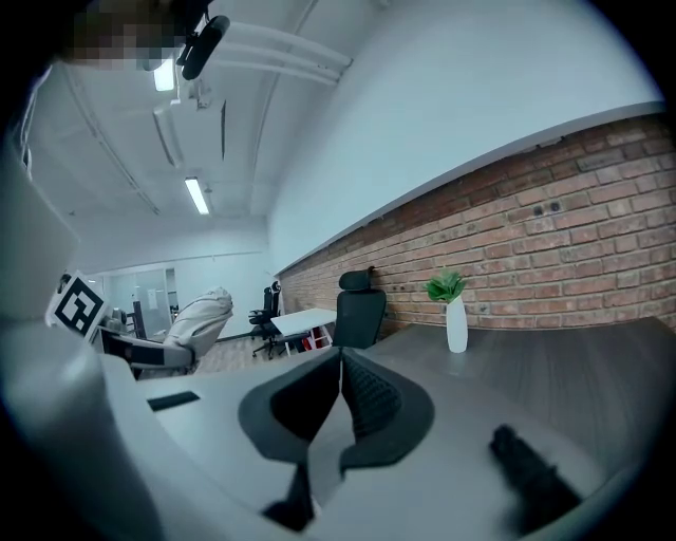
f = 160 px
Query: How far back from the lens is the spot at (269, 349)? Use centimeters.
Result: 234.8 cm
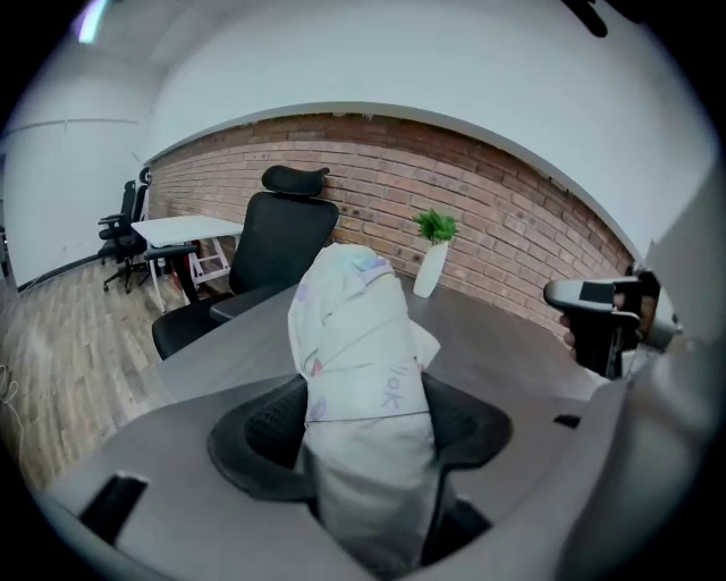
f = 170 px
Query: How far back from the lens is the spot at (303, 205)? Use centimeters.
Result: 69.9 cm
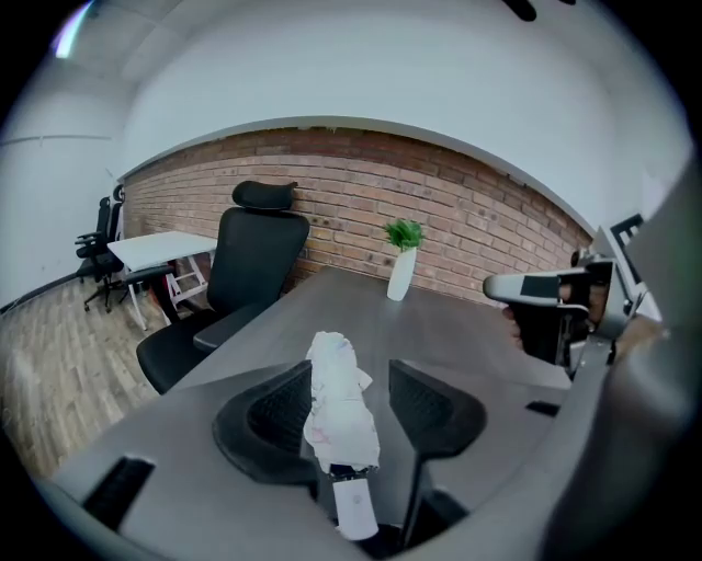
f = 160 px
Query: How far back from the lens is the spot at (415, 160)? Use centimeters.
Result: 62.9 cm
